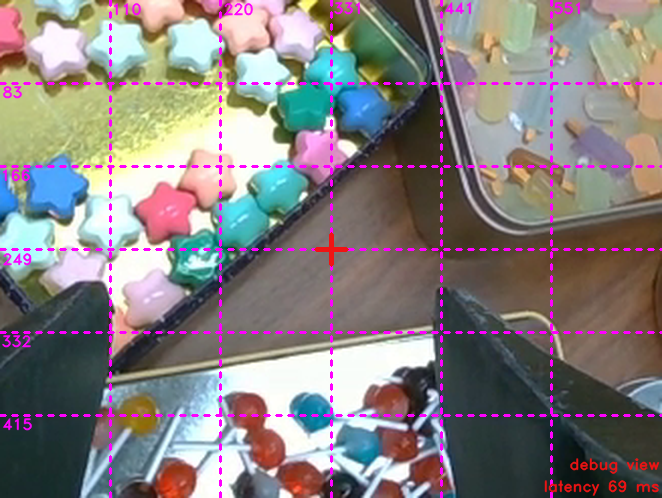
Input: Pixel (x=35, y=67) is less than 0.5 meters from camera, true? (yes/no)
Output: yes
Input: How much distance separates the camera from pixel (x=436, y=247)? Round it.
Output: about 0.34 meters
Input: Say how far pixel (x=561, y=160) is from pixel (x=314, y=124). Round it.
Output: about 0.12 meters
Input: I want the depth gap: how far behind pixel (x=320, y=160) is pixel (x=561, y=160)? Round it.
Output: about 0.05 meters
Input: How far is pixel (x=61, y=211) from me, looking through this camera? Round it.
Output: about 0.29 meters
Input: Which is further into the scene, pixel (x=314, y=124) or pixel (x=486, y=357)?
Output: pixel (x=314, y=124)
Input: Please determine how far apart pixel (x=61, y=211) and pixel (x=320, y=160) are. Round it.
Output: about 0.10 meters
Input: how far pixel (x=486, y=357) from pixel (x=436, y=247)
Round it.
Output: about 0.23 meters
